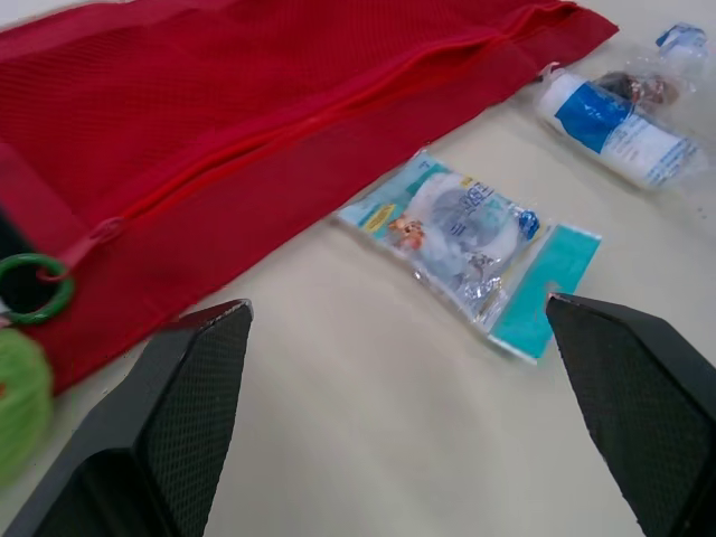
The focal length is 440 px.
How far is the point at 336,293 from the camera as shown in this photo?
0.540 feet

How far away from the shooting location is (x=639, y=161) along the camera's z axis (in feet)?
0.752

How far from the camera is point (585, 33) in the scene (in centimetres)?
33.9

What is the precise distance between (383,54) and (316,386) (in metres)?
0.199

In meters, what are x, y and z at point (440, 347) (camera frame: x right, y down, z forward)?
(0.029, 0.028, 0.161)

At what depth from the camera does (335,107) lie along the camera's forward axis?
0.699 ft

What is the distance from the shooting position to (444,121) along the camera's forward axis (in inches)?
9.42

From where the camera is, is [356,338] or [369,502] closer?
[369,502]

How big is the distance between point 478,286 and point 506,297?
12mm

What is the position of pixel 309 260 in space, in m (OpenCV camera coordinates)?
(-0.020, -0.004, 0.171)

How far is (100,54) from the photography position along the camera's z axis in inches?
7.98

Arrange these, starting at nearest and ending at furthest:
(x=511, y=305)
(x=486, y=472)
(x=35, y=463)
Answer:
(x=35, y=463) → (x=486, y=472) → (x=511, y=305)

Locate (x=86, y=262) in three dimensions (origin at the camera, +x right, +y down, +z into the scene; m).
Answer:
(-0.089, -0.003, 0.142)

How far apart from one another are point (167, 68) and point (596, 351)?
216mm

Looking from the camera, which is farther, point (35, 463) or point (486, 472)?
point (486, 472)

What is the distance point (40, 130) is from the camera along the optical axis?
17.3 centimetres

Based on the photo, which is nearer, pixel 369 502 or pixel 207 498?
pixel 207 498

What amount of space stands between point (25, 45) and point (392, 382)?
22.1 centimetres

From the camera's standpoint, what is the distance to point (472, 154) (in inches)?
9.20

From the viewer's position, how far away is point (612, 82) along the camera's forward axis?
27.3 centimetres

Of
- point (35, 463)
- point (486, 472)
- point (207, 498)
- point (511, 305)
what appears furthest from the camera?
point (511, 305)

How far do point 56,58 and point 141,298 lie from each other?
0.135 meters

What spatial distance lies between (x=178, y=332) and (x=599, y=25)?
41.0 cm
